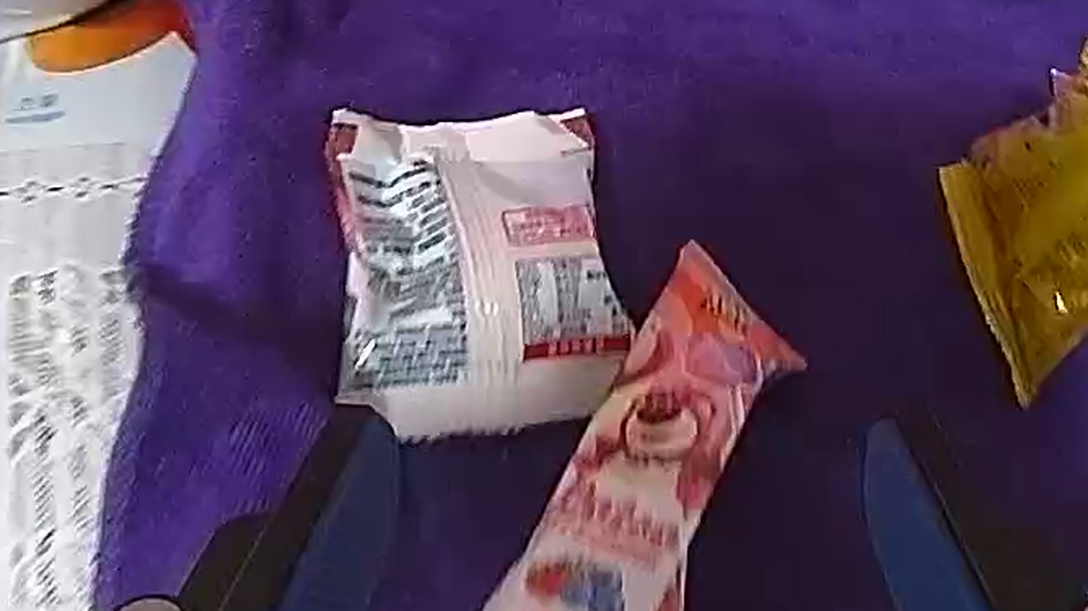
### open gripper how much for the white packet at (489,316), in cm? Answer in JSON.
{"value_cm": 5.4}

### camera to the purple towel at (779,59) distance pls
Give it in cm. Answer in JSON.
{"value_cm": 28.4}

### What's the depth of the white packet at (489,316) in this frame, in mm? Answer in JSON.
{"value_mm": 203}

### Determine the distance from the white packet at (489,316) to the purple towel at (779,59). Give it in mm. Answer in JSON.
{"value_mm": 125}

